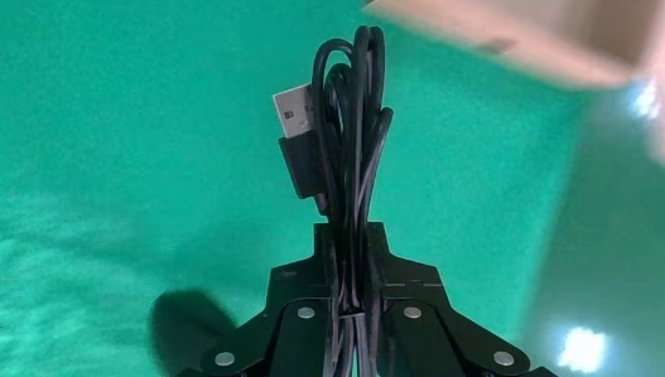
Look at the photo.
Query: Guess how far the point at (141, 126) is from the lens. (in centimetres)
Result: around 31.3 centimeters
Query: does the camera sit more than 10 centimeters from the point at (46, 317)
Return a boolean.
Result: true
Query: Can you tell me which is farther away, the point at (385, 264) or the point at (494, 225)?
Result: the point at (494, 225)
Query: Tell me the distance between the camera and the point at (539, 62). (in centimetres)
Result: around 38.6 centimeters
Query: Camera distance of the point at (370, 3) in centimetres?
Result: around 35.1 centimeters
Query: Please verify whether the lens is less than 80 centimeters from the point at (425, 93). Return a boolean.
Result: true
